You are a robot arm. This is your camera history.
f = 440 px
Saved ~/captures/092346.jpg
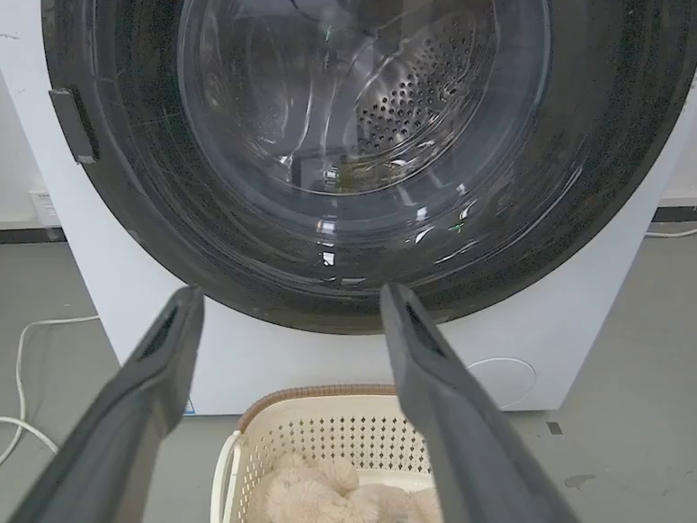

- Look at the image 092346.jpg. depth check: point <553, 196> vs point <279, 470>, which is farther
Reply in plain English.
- In terms of distance to the camera, between point <553, 196> and point <279, 470> the larger belongs to point <279, 470>.
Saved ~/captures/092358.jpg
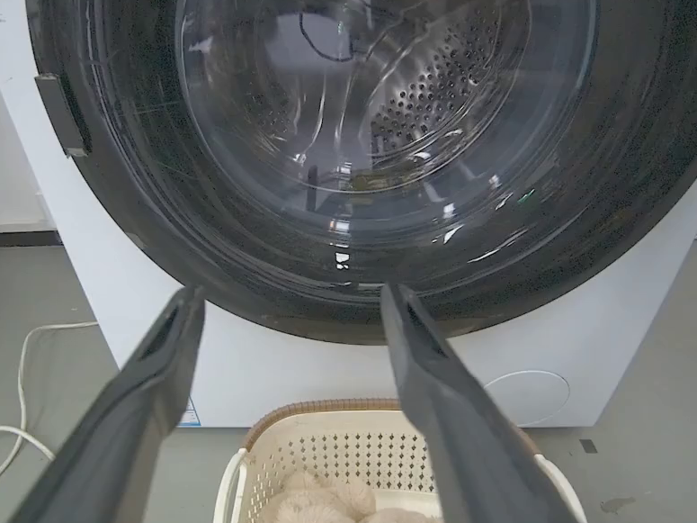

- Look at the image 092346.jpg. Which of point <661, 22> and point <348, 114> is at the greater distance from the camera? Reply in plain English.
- Of the pair point <661, 22> and point <348, 114>, the one farther out is point <348, 114>.
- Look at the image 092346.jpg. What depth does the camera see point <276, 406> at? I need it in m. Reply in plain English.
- Measured from the camera, point <276, 406> is 0.504 meters away.
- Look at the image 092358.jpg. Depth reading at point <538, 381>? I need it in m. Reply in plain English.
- Point <538, 381> appears at a camera distance of 0.537 meters.
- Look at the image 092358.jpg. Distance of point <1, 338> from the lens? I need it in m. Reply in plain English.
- The z-distance from the camera to point <1, 338> is 0.786 meters.
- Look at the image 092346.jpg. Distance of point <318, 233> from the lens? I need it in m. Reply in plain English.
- Point <318, 233> appears at a camera distance of 0.459 meters.
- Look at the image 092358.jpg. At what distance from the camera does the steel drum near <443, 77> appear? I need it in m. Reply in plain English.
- Along the camera's viewing axis, the steel drum near <443, 77> is 0.379 meters out.
